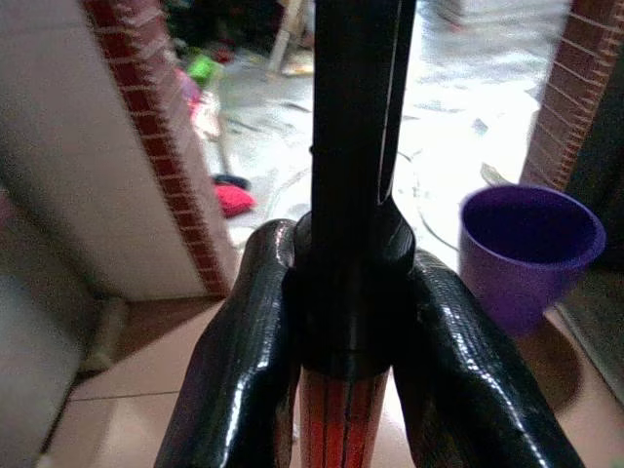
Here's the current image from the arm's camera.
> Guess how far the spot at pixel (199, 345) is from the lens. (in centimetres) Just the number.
6.3
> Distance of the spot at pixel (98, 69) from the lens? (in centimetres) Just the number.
75.4
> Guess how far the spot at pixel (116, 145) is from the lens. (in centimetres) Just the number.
86.0
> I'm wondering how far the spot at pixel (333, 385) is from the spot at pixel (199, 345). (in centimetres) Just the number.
3.2
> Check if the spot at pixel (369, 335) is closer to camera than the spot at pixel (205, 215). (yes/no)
Yes.
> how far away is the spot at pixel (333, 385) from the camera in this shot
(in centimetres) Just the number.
8.2
